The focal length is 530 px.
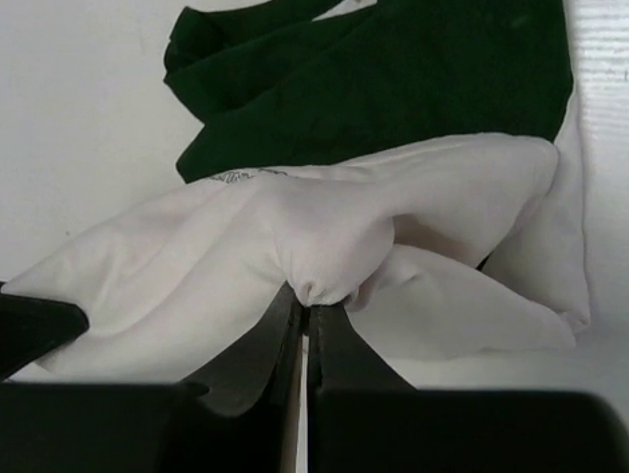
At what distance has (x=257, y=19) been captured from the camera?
0.36 metres

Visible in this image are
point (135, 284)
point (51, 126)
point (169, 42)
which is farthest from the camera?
point (51, 126)

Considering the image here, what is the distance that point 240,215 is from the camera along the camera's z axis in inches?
7.12

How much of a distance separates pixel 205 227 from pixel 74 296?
93 millimetres

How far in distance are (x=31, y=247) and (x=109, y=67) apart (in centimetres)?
23.7

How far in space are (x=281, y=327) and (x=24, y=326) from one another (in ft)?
0.61

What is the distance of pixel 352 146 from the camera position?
0.33m

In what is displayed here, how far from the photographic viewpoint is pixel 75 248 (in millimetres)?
244

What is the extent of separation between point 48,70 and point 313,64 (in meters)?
0.32

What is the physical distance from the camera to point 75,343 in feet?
0.83

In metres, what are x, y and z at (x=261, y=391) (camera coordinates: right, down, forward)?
(-0.007, 0.022, 0.073)

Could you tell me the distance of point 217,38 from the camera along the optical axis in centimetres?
38.2

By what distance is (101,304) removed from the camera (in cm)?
24.7

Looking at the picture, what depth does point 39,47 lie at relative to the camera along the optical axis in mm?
520

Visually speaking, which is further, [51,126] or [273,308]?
[51,126]

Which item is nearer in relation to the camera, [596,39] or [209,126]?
[596,39]

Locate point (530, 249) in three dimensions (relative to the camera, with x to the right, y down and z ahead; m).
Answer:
(0.112, 0.007, 0.267)

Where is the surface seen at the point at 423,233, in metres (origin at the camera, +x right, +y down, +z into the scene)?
(0.042, -0.001, 0.201)

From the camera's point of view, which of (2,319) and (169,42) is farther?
(169,42)

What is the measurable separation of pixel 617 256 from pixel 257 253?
20.1 centimetres

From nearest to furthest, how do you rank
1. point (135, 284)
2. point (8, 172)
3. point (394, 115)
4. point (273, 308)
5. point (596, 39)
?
point (273, 308) < point (135, 284) < point (596, 39) < point (394, 115) < point (8, 172)

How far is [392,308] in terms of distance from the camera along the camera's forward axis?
0.19 metres

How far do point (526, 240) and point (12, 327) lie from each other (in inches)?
9.86
